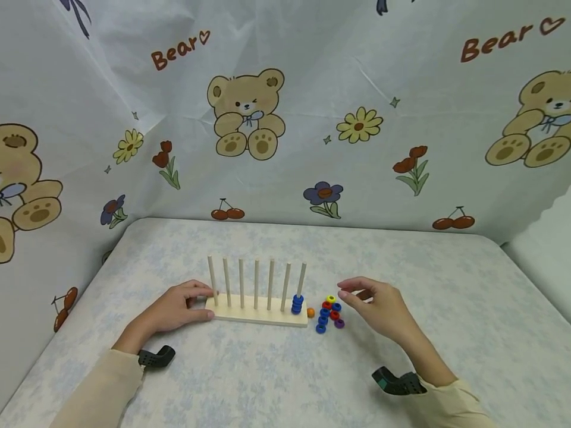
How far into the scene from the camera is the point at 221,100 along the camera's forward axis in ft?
1.826

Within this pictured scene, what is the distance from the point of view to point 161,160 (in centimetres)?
69.1

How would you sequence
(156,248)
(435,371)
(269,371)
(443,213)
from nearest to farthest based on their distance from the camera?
(435,371), (269,371), (156,248), (443,213)

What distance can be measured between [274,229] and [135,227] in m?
0.407

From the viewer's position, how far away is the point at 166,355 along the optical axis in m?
0.465

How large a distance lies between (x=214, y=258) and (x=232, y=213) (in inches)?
6.27

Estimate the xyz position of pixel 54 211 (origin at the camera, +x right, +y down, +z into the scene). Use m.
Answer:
(-0.414, -0.004, 0.446)

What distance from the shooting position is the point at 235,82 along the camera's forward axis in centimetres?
53.3

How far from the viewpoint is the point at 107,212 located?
2.044 ft

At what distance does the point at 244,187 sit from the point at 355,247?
339 mm

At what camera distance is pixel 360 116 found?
0.593 metres

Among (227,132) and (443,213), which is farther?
(443,213)

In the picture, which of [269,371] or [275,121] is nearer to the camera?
[269,371]

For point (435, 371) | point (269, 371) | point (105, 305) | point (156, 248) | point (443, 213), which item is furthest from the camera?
point (443, 213)

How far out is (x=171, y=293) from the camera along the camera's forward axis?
0.531m

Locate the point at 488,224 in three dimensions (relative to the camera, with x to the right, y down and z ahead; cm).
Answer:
(52.9, 3.2, 82.9)

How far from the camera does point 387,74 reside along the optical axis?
0.542 meters

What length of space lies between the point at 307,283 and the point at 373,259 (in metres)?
0.192

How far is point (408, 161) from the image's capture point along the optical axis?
697mm

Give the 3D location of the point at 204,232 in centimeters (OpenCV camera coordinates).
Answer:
(-23.0, 5.9, 77.0)

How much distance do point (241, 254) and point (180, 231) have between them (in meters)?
0.203

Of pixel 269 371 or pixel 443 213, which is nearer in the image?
pixel 269 371

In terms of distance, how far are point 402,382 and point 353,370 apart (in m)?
0.095
